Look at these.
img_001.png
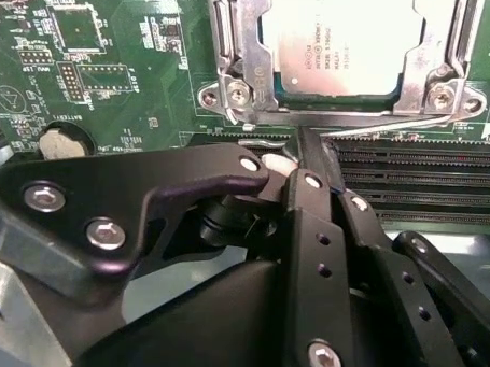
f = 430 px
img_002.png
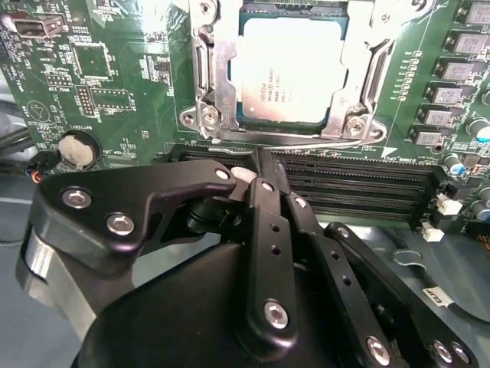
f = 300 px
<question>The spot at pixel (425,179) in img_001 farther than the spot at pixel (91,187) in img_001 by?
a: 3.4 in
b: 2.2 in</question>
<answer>a: 3.4 in</answer>
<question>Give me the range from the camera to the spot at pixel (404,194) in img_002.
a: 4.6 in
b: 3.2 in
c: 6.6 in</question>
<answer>c: 6.6 in</answer>
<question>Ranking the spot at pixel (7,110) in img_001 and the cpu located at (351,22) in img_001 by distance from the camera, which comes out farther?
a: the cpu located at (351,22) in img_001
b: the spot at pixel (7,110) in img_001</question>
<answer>b: the spot at pixel (7,110) in img_001</answer>
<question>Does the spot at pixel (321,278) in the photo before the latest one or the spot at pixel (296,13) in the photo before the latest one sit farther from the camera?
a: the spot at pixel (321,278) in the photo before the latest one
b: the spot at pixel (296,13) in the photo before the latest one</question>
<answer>b: the spot at pixel (296,13) in the photo before the latest one</answer>
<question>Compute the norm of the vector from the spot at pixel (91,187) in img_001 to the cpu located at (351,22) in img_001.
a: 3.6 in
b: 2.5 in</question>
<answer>a: 3.6 in</answer>
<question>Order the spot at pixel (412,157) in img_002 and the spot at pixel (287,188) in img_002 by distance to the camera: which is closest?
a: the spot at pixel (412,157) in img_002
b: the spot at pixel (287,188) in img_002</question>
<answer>b: the spot at pixel (287,188) in img_002</answer>
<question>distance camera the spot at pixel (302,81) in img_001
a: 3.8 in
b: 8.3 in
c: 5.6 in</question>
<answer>c: 5.6 in</answer>
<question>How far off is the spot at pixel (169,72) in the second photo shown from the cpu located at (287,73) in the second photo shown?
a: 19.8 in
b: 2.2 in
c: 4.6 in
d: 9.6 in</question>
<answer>b: 2.2 in</answer>
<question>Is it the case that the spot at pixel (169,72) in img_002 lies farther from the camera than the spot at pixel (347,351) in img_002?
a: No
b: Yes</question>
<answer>b: Yes</answer>
